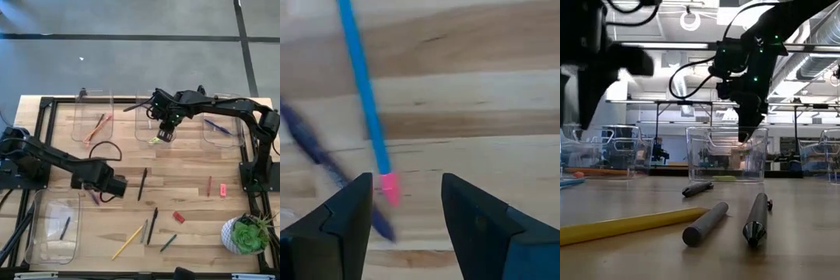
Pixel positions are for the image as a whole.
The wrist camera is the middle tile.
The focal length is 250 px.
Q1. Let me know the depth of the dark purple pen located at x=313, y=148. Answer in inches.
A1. In this image, the depth of the dark purple pen located at x=313, y=148 is roughly 7.2 inches.

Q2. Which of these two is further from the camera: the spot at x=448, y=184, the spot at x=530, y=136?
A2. Comparing how far the spot at x=448, y=184 and the spot at x=530, y=136 are from the camera, the farther is the spot at x=530, y=136.

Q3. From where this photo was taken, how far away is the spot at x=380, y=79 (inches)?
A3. Measured from the camera, the spot at x=380, y=79 is 7.1 inches away.

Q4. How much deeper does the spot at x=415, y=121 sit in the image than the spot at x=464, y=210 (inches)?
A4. From the viewpoint, the spot at x=415, y=121 is farther than the spot at x=464, y=210 by approximately 4.0 inches.

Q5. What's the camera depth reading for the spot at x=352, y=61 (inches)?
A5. The estimated depth of the spot at x=352, y=61 from the camera is 6.8 inches.

